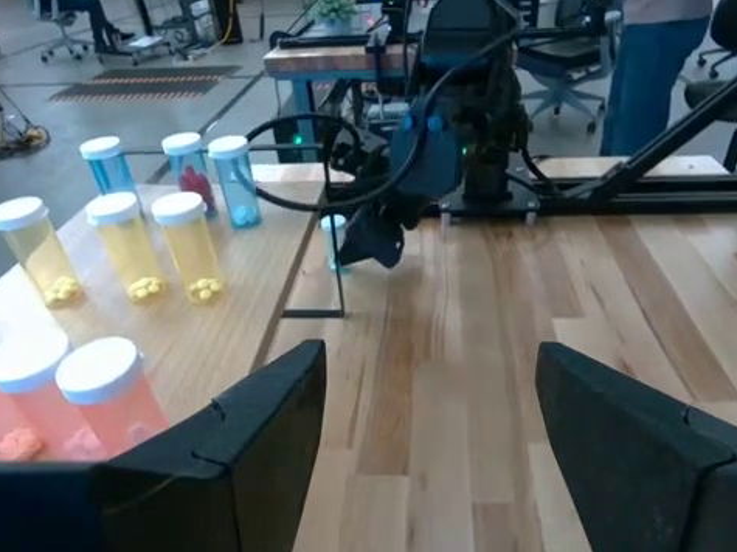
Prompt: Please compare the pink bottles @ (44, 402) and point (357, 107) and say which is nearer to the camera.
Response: the pink bottles @ (44, 402)

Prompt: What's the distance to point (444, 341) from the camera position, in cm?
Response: about 46.5 cm

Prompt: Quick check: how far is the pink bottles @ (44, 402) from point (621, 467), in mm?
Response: about 192 mm

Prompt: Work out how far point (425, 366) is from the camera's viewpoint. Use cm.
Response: about 44.1 cm

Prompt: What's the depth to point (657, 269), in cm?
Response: about 52.7 cm

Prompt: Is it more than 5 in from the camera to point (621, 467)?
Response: no

